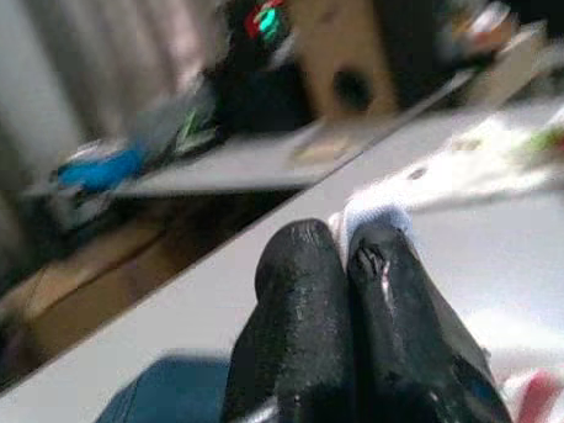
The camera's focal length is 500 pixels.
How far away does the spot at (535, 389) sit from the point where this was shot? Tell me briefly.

Relative to the camera, the spot at (535, 389) sits at a depth of 24.3 cm.

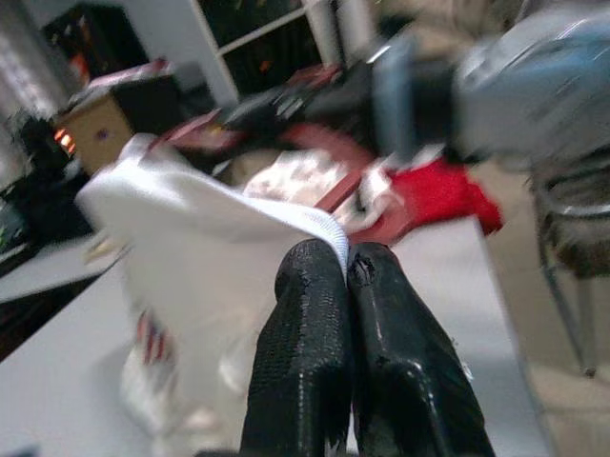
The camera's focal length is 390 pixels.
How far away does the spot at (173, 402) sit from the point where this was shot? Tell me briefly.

Relative to the camera, the spot at (173, 402) sits at a depth of 31.4 cm.

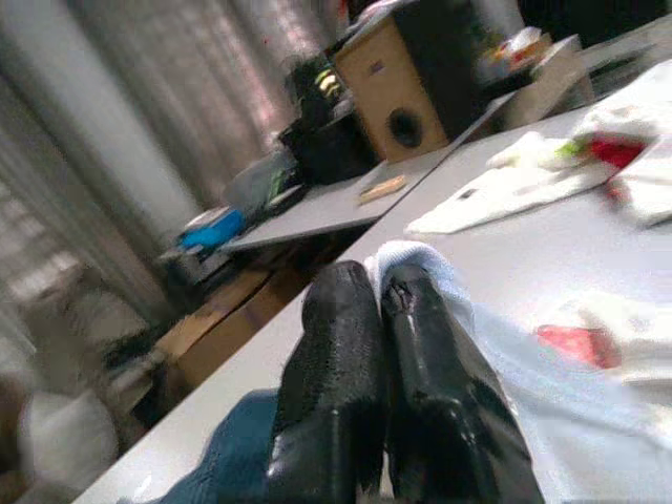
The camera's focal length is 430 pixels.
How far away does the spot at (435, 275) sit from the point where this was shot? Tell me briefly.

Relative to the camera, the spot at (435, 275) sits at a depth of 9.2 cm.

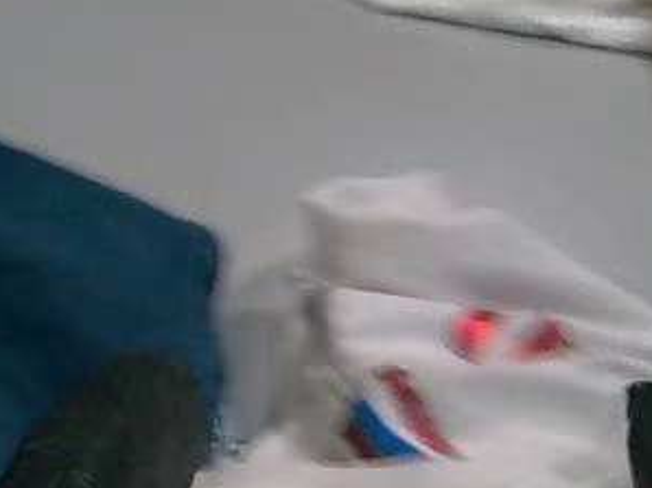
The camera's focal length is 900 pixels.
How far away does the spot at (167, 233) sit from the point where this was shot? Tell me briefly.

Relative to the camera, the spot at (167, 233) sits at a depth of 32.2 cm.

